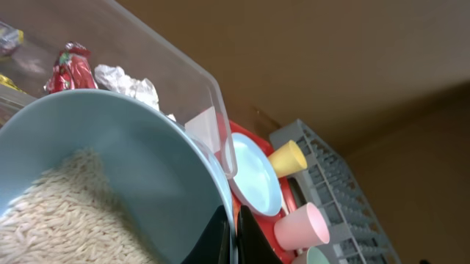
Query: Which edge of the image, right or left, is the red wrapper near (72,77) closer to than the gripper is?
Result: left
Query: Should a planner that only sees the right half of the picture be able to grasp the red wrapper near (72,77)?
Result: no
